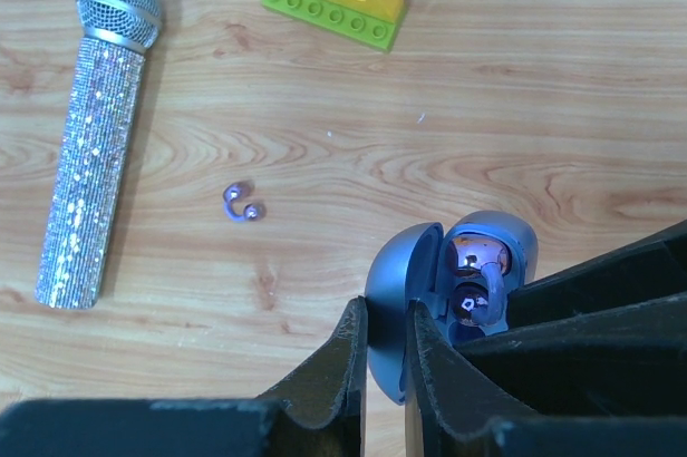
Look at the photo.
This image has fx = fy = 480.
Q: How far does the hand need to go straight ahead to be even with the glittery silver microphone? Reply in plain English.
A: Along where the gripper points, the separation between its tips and the glittery silver microphone is 0.237 m.
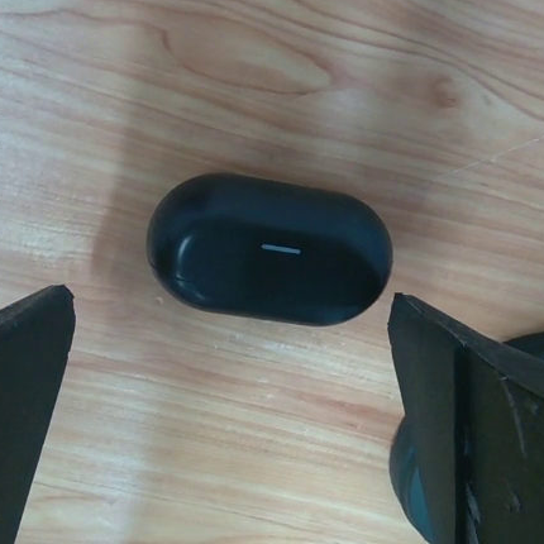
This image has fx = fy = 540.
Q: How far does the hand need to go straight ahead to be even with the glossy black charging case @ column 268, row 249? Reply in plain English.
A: Along where the gripper points, the separation between its tips and the glossy black charging case is 0.005 m.
